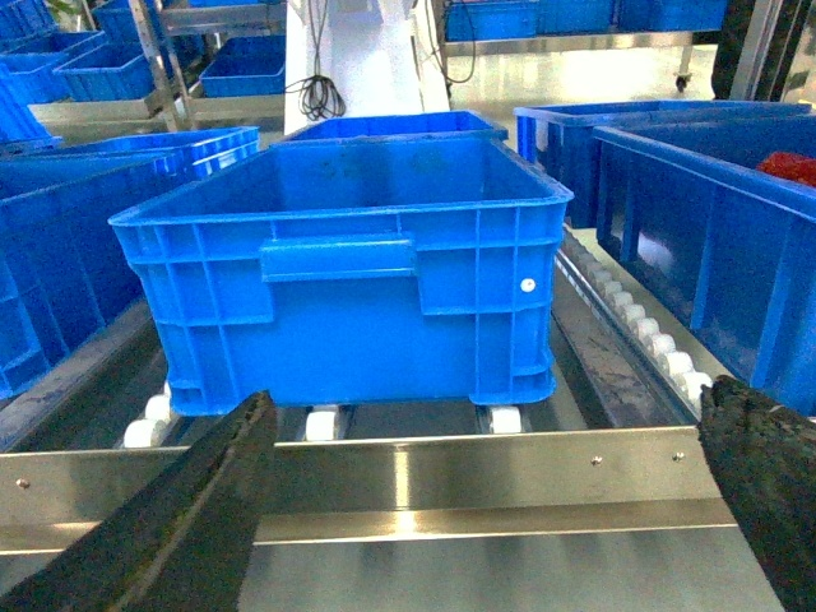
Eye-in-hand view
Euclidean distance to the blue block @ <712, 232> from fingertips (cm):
44.5
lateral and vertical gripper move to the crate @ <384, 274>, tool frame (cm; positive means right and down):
-3.3, 7.7
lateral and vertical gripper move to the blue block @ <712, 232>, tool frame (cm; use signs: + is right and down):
25.0, 9.3
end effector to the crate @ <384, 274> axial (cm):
23.1
